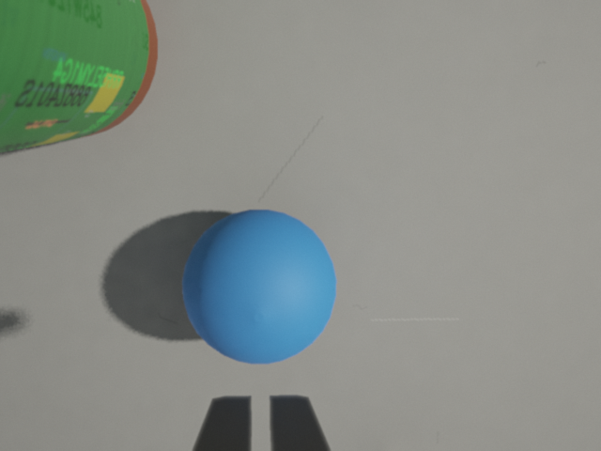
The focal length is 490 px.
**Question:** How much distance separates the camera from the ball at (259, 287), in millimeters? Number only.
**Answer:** 147

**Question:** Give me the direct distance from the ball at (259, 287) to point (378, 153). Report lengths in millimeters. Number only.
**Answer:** 78

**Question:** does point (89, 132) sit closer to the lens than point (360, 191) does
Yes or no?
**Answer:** yes

